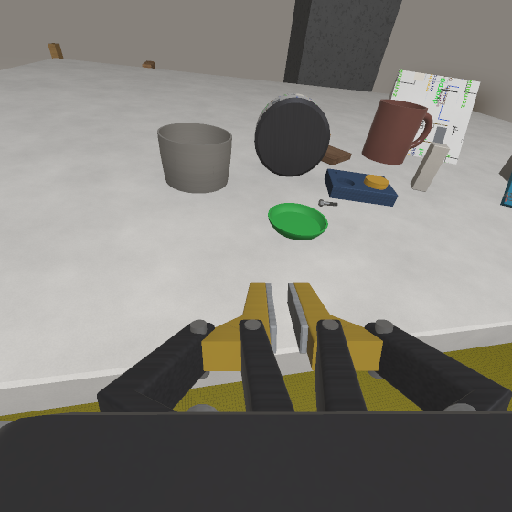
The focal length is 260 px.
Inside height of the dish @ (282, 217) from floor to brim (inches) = 0.3
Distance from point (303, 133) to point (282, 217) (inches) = 4.3
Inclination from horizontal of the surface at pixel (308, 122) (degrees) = 90
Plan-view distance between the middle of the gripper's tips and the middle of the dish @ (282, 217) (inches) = 5.1
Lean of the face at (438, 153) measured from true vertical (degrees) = 0
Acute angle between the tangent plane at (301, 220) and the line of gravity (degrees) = 90
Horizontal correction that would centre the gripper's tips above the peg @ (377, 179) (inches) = 9.7
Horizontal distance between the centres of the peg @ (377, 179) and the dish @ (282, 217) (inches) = 5.1
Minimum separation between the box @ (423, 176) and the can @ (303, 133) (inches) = 4.8
